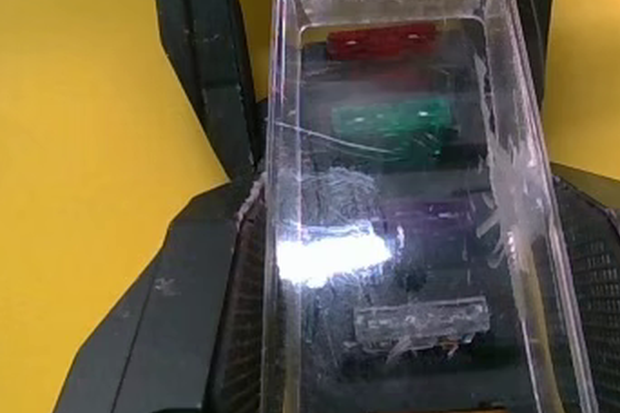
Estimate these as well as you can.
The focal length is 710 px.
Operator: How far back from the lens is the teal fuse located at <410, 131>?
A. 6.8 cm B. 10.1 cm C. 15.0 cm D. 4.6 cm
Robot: B
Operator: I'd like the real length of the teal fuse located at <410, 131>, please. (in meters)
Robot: 0.016 m
